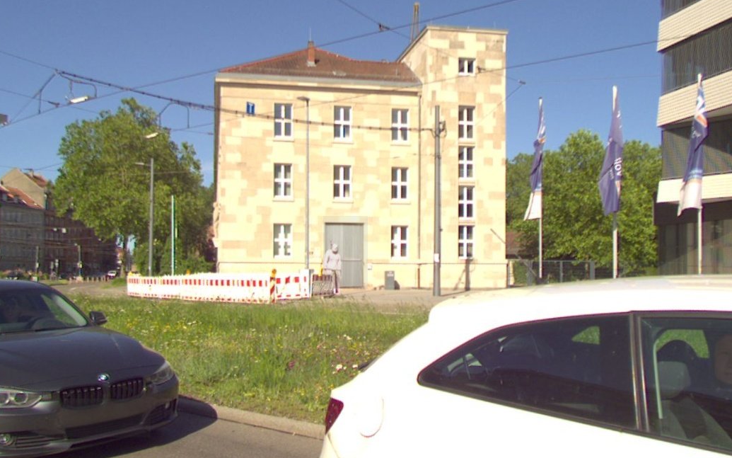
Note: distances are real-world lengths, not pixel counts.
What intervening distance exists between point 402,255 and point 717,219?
698 inches

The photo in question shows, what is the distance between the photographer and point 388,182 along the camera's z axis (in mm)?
43370

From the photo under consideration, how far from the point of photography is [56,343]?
544 centimetres

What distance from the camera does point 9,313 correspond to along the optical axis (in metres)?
7.06

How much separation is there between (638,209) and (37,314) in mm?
65614

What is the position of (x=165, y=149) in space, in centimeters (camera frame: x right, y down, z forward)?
(-1844, -715, 6435)

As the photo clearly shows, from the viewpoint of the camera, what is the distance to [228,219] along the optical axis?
41111 mm

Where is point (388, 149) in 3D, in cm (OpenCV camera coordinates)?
(133, -473, 4353)

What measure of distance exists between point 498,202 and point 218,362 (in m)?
36.0

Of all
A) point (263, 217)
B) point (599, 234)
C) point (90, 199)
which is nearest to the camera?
point (263, 217)

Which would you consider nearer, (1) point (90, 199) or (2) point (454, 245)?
(2) point (454, 245)

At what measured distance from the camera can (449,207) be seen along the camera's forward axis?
139 ft

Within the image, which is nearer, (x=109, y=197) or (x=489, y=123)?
(x=489, y=123)

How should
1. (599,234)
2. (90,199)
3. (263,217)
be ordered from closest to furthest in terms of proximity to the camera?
(263,217) < (90,199) < (599,234)

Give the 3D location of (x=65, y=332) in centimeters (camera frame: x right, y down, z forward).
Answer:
(-260, 87, 595)

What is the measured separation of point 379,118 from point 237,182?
9460mm

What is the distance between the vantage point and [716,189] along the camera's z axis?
110 ft

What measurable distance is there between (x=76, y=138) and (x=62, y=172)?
5870 mm

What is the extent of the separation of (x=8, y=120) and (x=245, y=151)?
21182 mm

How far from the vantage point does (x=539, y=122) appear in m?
24.9

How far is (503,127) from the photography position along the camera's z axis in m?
43.6

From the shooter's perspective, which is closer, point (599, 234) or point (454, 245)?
point (454, 245)

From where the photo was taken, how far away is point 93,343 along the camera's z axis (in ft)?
18.5
